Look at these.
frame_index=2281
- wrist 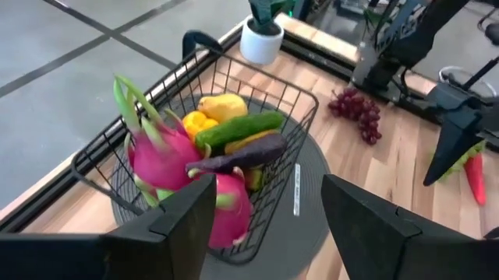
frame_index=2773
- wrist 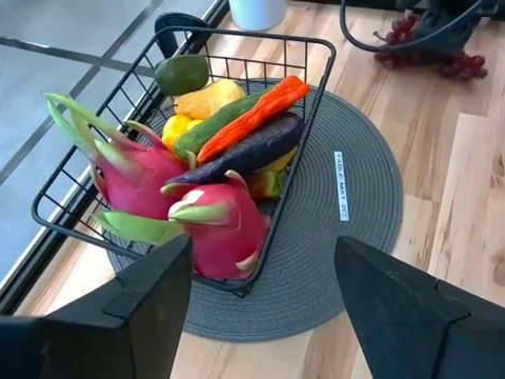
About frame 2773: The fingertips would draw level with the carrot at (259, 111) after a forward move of 26 centimetres.
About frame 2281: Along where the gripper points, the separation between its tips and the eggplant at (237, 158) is 22 centimetres.
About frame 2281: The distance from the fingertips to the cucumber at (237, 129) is 27 centimetres.
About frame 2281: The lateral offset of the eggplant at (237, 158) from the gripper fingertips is 3 centimetres left.
